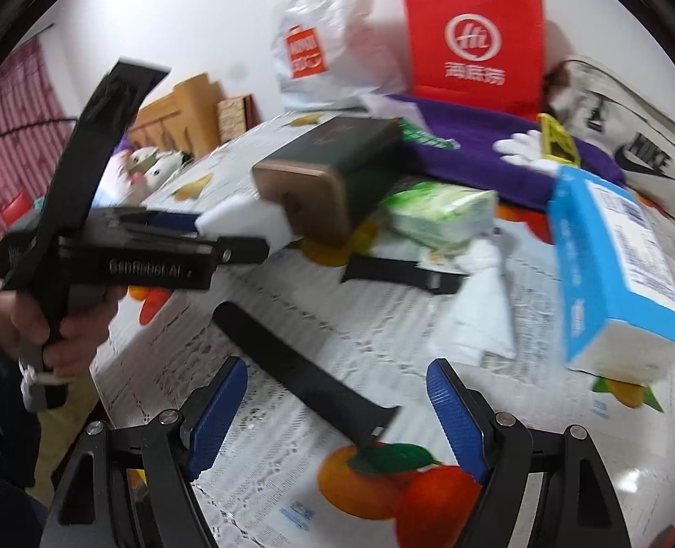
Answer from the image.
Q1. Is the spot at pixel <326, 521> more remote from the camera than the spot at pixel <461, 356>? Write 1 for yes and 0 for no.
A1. 0

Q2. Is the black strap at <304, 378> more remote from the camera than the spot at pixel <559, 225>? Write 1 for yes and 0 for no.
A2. 0

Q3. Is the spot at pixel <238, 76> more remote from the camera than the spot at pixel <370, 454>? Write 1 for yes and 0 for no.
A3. 1

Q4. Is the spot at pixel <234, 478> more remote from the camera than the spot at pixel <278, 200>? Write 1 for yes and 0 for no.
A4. 0

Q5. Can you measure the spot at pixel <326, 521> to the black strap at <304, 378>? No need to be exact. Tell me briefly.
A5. Around 8cm.

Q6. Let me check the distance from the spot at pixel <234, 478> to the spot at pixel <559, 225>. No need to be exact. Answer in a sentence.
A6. I'd say 28cm.

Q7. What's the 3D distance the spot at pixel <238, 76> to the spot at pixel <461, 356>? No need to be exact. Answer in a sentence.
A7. They're about 97cm apart.

